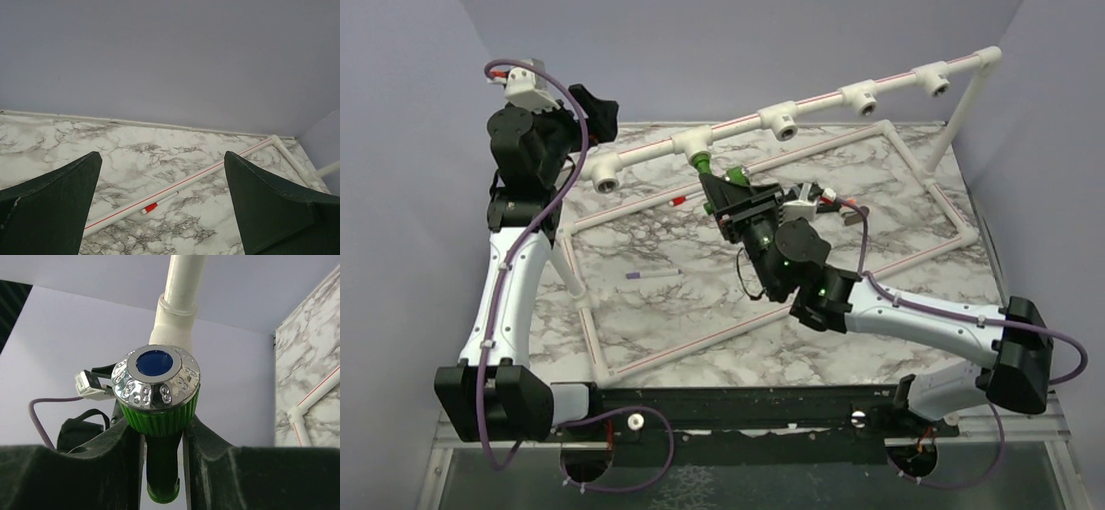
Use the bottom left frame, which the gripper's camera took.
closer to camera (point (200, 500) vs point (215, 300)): Point (200, 500).
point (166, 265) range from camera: 61 centimetres.
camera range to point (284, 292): 63 centimetres.
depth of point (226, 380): 73 centimetres.
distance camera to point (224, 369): 75 centimetres.
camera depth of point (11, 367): 65 centimetres.
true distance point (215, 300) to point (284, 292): 21 centimetres.
